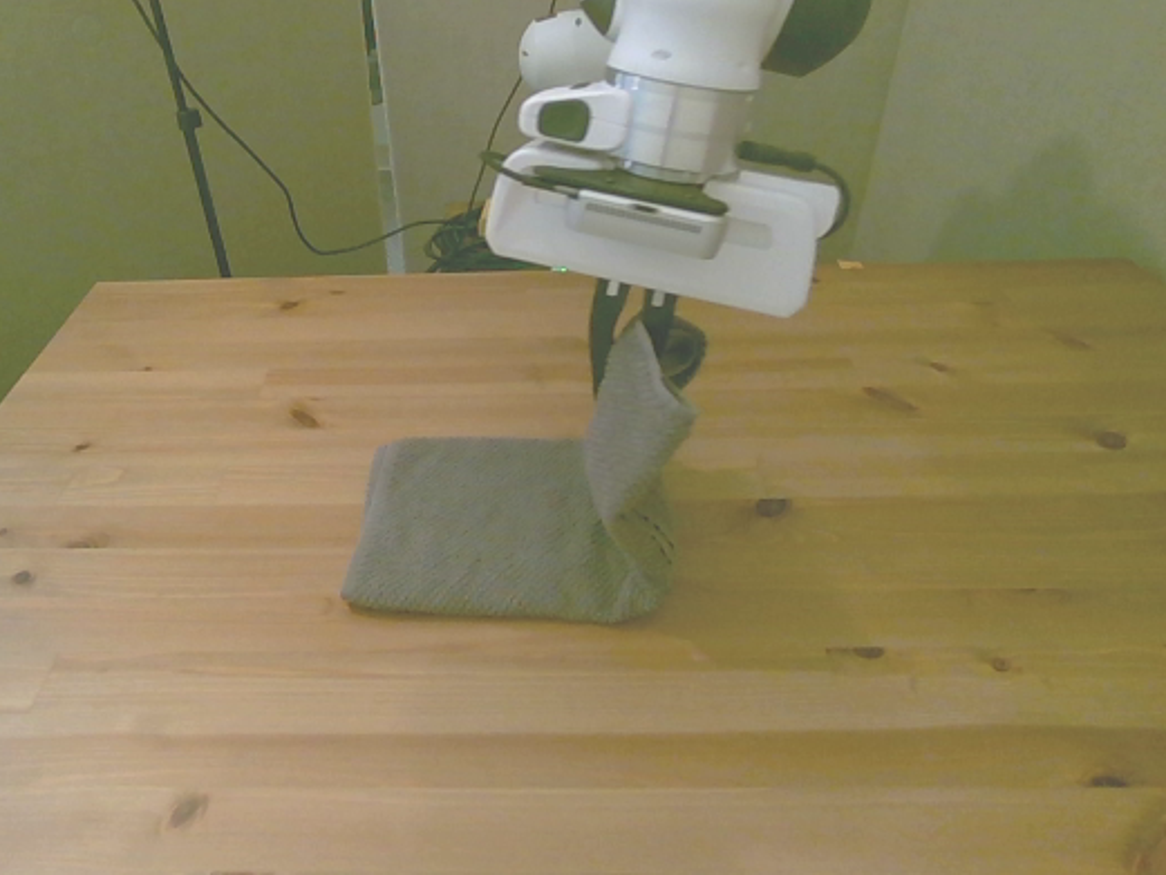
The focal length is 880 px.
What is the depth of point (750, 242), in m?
0.521
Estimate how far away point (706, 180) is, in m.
0.516
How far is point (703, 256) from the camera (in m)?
0.530
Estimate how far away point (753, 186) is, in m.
0.509
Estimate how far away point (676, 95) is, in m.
0.476
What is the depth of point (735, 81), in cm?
47.6
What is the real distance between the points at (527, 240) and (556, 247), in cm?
1.9
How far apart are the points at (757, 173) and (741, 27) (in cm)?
8.9
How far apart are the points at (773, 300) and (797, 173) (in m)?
0.076
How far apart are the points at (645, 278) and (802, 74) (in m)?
0.176
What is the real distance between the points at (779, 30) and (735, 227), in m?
0.132
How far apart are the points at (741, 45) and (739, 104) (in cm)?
3.0
